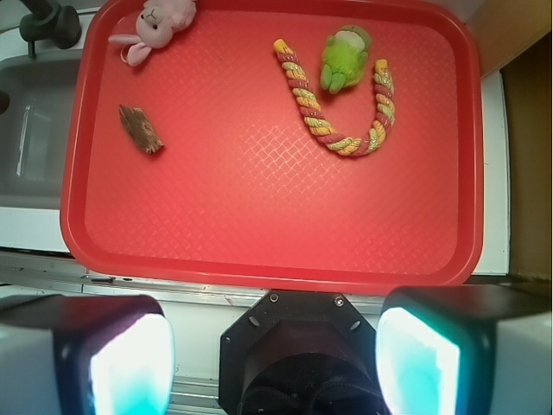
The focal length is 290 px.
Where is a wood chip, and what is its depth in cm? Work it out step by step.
Location: (141, 129)
Edges: (127, 135), (149, 121)
Apparent size = √((149 - 127)² + (135 - 121)²) = 26 px
Real size ≈ 2.5 cm
Distance = focal length × real size / apparent size = 290 × 2.5 / 26 = 27.9 cm
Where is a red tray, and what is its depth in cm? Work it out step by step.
Location: (258, 216)
Edges: (67, 147), (481, 147)
Apparent size = 481 - 67 = 414 px
Real size ≈ 41.2 cm
Distance = focal length × real size / apparent size = 290 × 41.2 / 414 = 28.9 cm
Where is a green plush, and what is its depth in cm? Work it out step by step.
Location: (344, 58)
Edges: (323, 53), (365, 66)
Apparent size = √((365 - 323)² + (66 - 53)²) = 44 px
Real size ≈ 4.2 cm
Distance = focal length × real size / apparent size = 290 × 4.2 / 44 = 27.7 cm
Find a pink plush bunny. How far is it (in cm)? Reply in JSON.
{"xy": [155, 22], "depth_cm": 26.8}
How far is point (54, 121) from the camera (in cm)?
29.6
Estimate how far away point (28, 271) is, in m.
0.284
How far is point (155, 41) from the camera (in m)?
0.278
